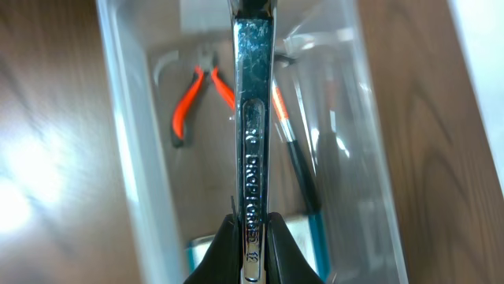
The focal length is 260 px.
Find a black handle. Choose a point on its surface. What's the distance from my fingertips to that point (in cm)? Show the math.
Where the fingertips would meet: at (249, 235), depth: about 9.5 cm
Black handle: at (303, 174), depth: about 28.9 cm
Ahead = object depth - fingertip depth = 28.9 - 9.5 = 19.4 cm
Right of the fingertips: about 6.1 cm
Down from the fingertips: about 0.3 cm
Total distance = sqrt(ahead^2 + right^2 + down^2) = sqrt(19.4^2 + 6.1^2 + 0.3^2) = 20.3 cm
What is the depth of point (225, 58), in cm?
27.9
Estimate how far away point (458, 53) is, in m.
0.354
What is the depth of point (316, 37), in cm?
30.6
